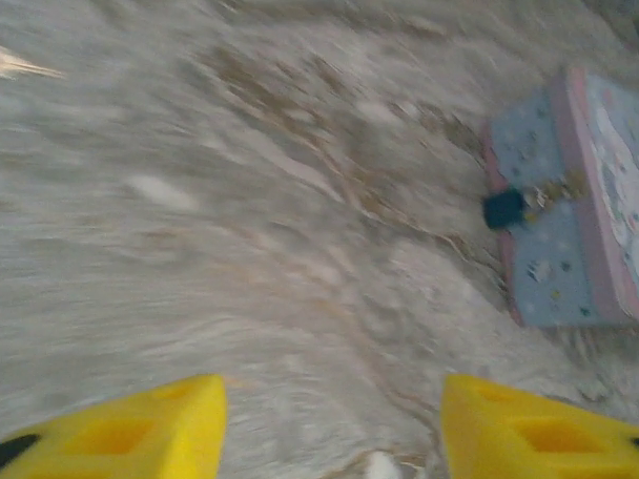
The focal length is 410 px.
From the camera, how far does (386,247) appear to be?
0.254 m

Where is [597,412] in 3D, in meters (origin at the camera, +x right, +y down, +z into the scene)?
(0.214, 0.133, 0.309)

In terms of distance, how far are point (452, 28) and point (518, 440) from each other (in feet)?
1.221

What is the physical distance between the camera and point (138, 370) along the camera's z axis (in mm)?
173

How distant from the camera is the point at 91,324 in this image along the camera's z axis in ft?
0.558

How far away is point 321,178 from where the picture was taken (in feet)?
0.803

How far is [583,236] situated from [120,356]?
0.262 meters

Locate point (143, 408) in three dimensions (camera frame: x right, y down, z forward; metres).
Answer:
(-0.032, 0.030, 0.074)

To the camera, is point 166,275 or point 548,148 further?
point 548,148

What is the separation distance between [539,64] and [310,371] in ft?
1.290

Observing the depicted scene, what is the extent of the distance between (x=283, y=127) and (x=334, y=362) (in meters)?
0.136

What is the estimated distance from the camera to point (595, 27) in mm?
512

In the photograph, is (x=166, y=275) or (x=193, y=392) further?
(x=166, y=275)

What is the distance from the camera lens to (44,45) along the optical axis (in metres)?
0.191

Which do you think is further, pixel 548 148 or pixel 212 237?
pixel 548 148

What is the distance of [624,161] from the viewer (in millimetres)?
277

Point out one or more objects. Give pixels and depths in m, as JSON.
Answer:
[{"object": "counter", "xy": [249, 200], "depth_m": 0.219}, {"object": "padlock", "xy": [502, 209], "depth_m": 0.296}]

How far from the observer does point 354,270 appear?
0.239 metres
